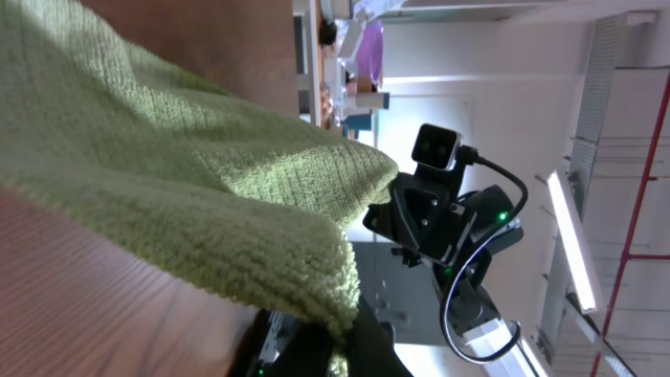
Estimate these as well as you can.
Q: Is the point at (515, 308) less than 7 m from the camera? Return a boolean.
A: true
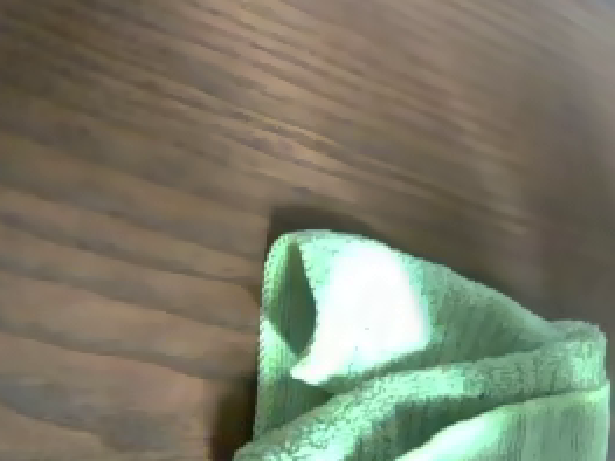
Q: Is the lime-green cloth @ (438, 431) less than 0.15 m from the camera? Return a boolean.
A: false
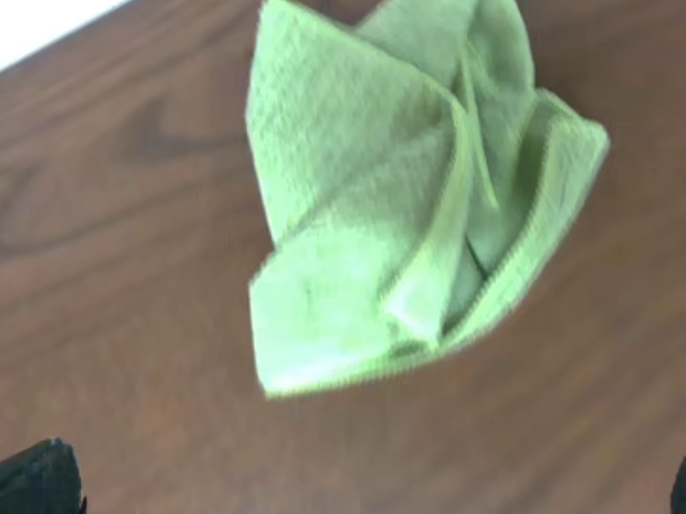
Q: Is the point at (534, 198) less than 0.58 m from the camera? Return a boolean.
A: true
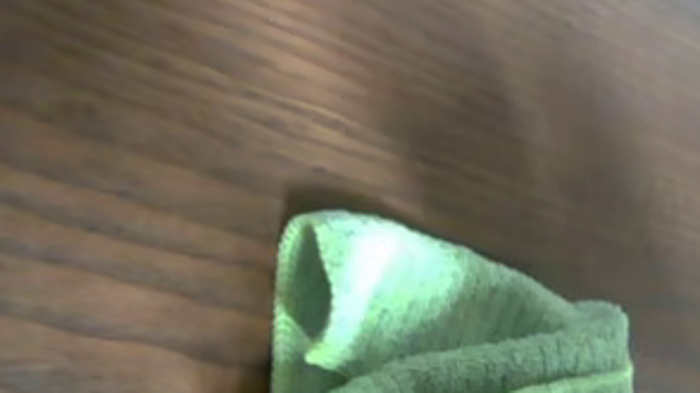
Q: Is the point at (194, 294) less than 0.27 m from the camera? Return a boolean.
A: true
